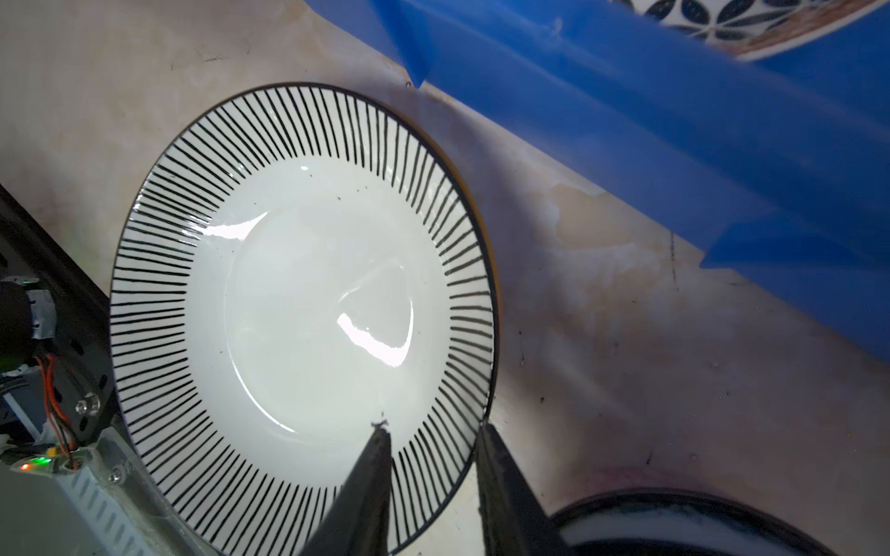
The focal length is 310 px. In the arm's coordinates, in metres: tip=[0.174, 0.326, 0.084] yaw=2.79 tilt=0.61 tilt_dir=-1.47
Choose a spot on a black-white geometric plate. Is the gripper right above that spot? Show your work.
Black-white geometric plate: at (304, 300)
Going straight down, the gripper lands at: (454, 398)
Offset right in the image: about -0.095 m
Offset up in the image: about 0.038 m
Image right, in the arm's axes = (cos(yaw), sin(yaw)) = (cos(2.79), sin(2.79)) = (-0.939, 0.344)
Image up, in the arm's axes = (-sin(yaw), cos(yaw)) = (-0.344, -0.939)
Move = offset right * image right + offset up * image up = -0.095 * (-0.939, 0.344) + 0.038 * (-0.344, -0.939) = (0.076, -0.068) m
New position = tip + move = (0.174, 0.326) + (0.076, -0.068) = (0.250, 0.258) m
Length of the move = sqrt(0.076^2 + (-0.068)^2) = 0.102 m
Lined up (within 0.02 m)? 0.102 >= 0.02, so no
